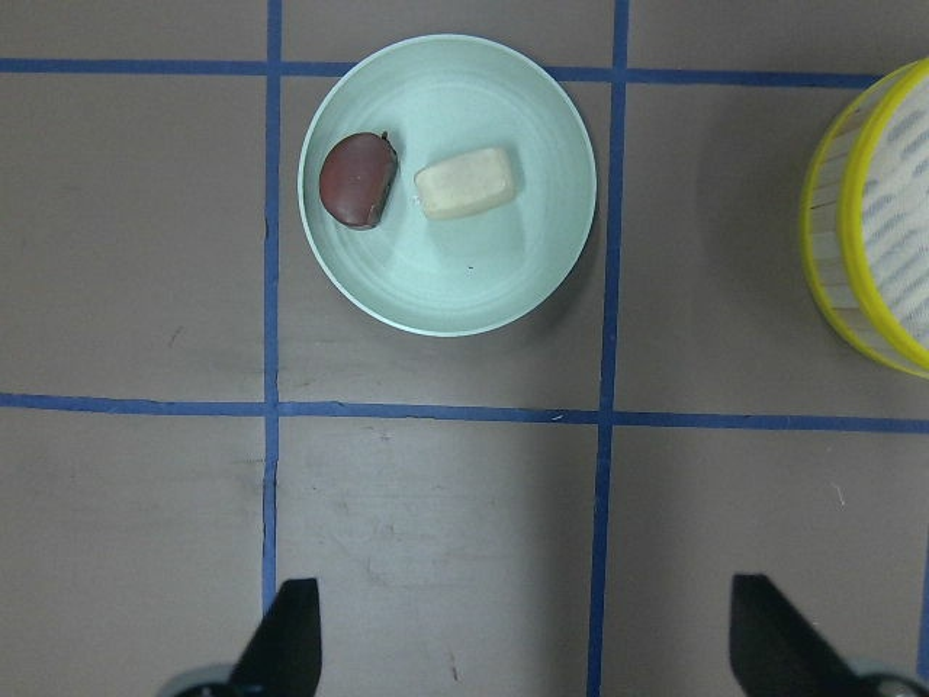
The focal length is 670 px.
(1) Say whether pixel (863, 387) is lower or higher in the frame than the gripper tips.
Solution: Higher
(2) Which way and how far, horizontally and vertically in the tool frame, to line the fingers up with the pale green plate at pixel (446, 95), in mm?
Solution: Left 28 millimeters, up 202 millimeters
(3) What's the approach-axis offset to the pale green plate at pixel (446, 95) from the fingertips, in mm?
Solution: Approximately 328 millimeters
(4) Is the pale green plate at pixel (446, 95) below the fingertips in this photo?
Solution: No
